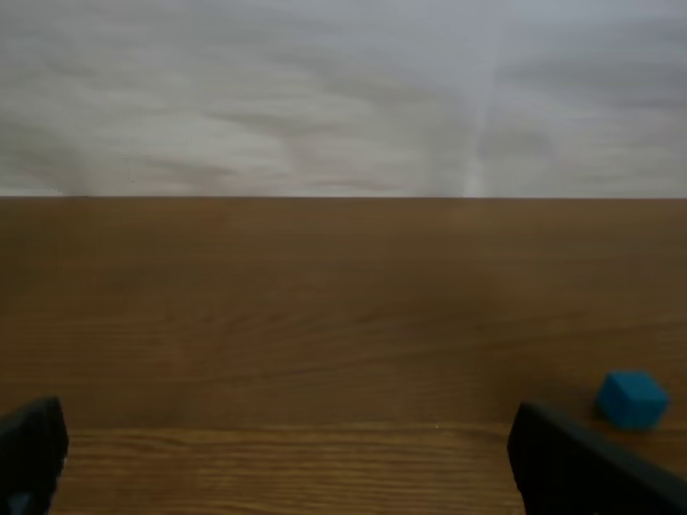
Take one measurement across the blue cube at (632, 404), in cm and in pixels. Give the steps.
Real size ≈ 3.7 cm
Edge pixels: (632, 372), (632, 429)
Size in the image = 429 − 372 = 57 px
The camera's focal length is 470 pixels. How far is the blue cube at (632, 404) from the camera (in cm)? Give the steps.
Depth = focal length × real size ÷ size in the image = 470 × 3.7 ÷ 57 = 30.5 cm
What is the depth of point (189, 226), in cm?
55.7
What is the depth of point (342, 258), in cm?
50.0
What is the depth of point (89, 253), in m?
0.499
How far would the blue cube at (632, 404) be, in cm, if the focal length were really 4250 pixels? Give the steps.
Depth = focal length × real size ÷ size in the image = 4250 × 3.7 ÷ 57 = 275.9 cm
